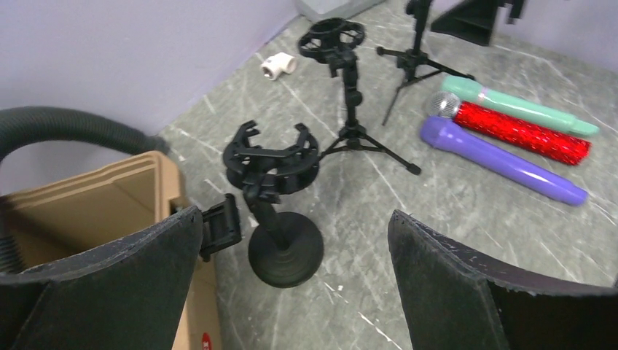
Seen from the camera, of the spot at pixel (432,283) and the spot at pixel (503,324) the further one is the spot at pixel (432,283).
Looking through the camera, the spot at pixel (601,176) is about 45.6 centimetres away.
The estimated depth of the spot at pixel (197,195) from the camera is 52.6 centimetres.
